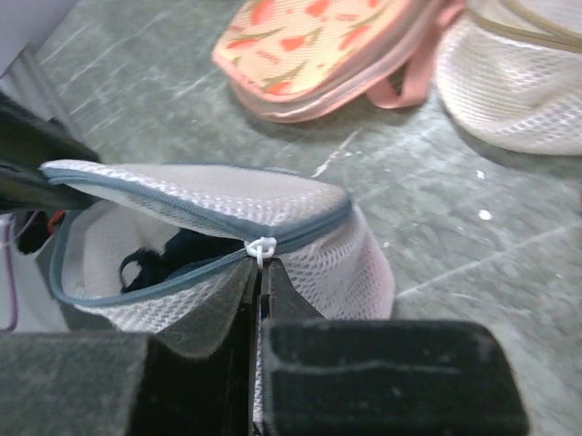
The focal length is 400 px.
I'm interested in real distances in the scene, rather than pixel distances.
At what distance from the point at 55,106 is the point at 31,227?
0.173 metres

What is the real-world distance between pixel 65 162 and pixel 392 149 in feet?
0.757

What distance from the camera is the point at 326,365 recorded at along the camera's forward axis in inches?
1.25

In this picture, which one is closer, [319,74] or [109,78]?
[319,74]

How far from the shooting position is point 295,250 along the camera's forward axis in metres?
0.148

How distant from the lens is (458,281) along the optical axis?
0.264 m

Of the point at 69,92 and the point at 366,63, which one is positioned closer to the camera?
the point at 366,63

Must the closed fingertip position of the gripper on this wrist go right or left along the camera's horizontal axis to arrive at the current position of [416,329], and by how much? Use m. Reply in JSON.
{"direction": "right", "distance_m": 0.021}

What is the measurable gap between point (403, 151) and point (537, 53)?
10.6 cm

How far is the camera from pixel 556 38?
0.220m

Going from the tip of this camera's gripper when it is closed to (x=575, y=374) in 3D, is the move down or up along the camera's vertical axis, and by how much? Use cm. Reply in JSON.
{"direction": "down", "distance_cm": 7.1}

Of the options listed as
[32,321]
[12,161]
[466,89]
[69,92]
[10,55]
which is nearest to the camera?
[12,161]

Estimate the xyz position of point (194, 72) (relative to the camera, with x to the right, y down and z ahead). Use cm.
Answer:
(-10.6, -15.9, 42.6)

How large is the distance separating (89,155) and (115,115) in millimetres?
325

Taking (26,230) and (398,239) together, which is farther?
(26,230)

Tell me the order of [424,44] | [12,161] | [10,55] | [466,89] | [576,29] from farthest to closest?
[10,55], [424,44], [466,89], [576,29], [12,161]

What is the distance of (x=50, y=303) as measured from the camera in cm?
41.3

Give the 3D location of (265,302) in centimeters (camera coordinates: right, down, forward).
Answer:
(-0.6, 2.1, 9.6)

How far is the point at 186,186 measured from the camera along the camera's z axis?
0.480ft

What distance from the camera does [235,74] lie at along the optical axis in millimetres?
331

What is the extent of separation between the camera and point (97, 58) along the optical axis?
0.512 metres

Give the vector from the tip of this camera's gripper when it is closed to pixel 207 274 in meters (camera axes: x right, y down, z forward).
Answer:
(-0.020, 0.003, -0.006)

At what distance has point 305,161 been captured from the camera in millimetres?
337

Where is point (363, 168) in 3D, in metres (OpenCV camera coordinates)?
(0.057, -0.039, 0.314)

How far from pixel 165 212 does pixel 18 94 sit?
0.586 meters

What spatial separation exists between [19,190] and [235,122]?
0.803 ft

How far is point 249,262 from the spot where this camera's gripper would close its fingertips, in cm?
1.8
